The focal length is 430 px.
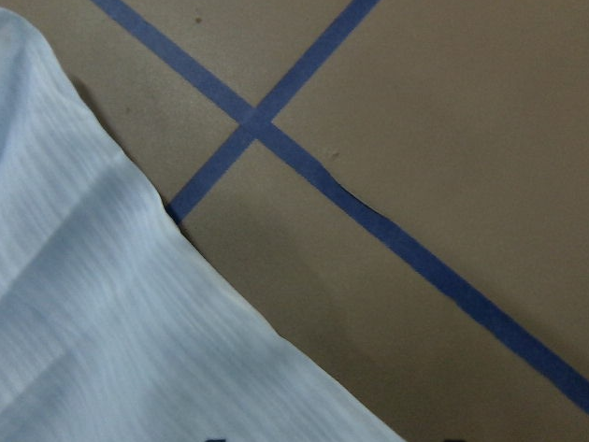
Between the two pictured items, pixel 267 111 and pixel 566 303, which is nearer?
pixel 566 303

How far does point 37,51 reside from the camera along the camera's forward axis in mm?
195

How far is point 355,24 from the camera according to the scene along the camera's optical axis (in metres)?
0.20

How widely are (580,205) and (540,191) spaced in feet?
0.05

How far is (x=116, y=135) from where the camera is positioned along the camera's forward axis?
0.20 meters

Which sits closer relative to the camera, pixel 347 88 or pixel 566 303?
pixel 566 303

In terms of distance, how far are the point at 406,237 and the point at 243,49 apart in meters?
0.12

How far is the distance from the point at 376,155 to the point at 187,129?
0.284 feet

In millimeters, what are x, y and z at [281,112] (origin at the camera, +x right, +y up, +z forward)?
(-6, 49, 196)

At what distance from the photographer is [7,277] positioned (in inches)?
6.90

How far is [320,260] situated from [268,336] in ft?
0.12

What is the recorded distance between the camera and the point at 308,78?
0.20 m

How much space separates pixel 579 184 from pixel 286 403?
147 mm

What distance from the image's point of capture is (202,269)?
0.18m

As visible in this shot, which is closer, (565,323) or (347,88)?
(565,323)

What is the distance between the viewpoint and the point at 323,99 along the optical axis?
0.638 ft

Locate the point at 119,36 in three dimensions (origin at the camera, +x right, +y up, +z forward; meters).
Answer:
(-0.086, 0.091, 0.212)

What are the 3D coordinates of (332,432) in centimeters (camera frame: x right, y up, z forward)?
(1.4, -7.8, 15.9)

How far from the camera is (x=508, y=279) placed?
17.1cm

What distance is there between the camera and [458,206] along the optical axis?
0.18 metres
